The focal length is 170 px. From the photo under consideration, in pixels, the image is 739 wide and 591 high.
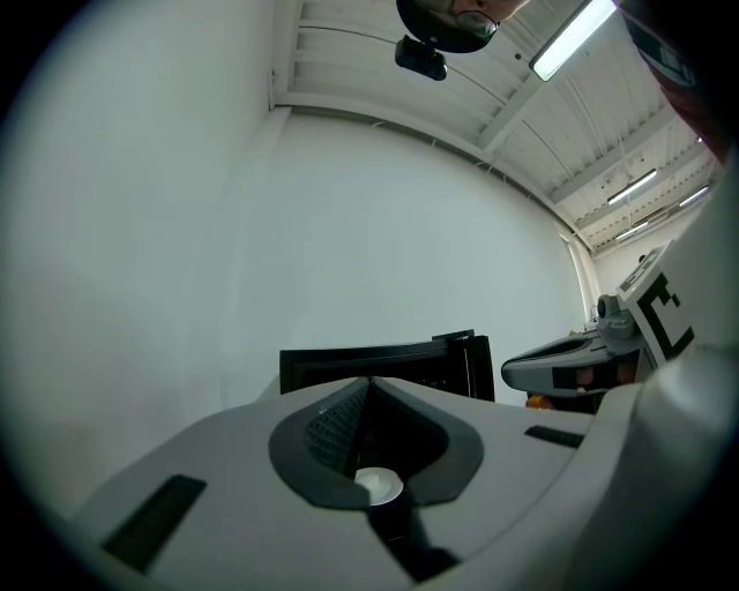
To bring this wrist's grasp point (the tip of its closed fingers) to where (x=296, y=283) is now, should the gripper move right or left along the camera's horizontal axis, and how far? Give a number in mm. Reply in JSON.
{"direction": "left", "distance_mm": 308}

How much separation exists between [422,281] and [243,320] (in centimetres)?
83.0

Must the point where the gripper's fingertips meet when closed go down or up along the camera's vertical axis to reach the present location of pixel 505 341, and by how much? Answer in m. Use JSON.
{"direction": "down", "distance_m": 0.265}

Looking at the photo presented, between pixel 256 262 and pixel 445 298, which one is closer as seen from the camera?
pixel 256 262

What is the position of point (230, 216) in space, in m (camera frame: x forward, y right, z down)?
(0.648, -0.652, -0.363)

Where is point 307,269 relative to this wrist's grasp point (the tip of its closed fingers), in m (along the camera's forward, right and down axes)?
(0.597, -0.270, -0.156)

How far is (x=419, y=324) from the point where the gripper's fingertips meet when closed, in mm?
747

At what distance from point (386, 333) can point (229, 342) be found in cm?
63.6

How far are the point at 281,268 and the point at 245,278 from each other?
0.15 meters

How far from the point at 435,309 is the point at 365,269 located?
1.366 feet

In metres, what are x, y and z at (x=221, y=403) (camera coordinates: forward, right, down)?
(0.460, -0.545, 0.403)

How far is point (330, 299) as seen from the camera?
71.0 centimetres

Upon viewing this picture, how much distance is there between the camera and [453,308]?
90.3 centimetres

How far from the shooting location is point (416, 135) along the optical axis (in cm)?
135.5

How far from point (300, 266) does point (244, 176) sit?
2.116 feet

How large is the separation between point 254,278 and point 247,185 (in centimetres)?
53.7

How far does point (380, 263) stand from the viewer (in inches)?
32.46

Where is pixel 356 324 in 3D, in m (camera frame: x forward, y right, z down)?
(0.718, -0.057, 0.130)

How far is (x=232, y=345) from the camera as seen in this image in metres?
0.54

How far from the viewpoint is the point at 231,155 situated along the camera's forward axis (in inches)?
21.79

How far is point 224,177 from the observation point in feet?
1.84

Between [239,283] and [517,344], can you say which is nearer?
[239,283]

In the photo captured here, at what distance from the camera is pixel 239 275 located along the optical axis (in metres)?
0.61

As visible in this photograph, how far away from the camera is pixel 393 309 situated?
78.9cm

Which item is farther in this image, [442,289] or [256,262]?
[442,289]
